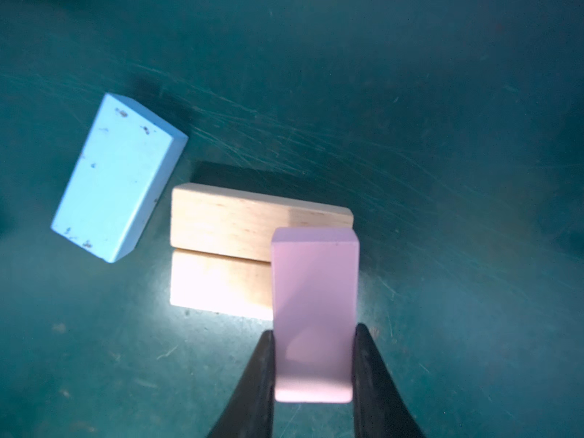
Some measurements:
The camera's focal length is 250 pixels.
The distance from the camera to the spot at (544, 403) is 14 centimeters.
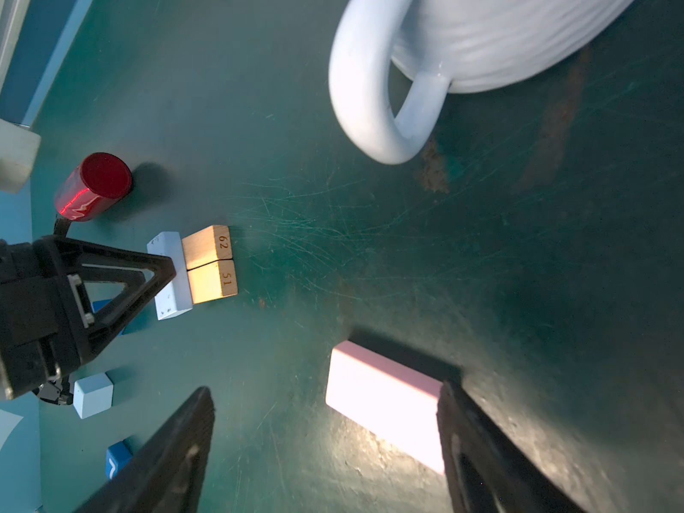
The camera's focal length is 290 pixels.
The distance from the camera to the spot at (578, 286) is 12 centimeters.
